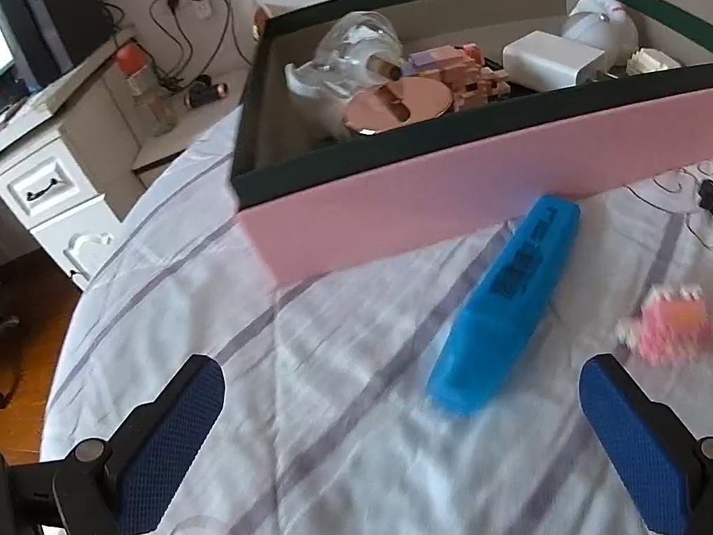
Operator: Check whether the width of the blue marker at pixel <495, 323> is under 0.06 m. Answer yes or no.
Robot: yes
